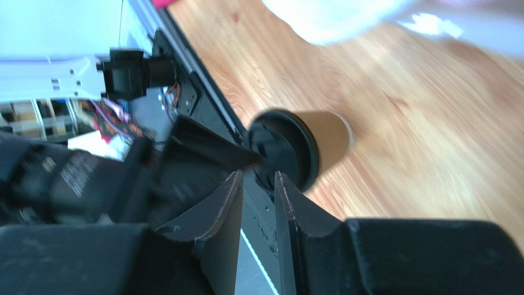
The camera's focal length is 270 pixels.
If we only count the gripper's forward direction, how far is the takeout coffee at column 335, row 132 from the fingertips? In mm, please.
99 mm
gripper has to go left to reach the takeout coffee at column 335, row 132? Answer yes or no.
no
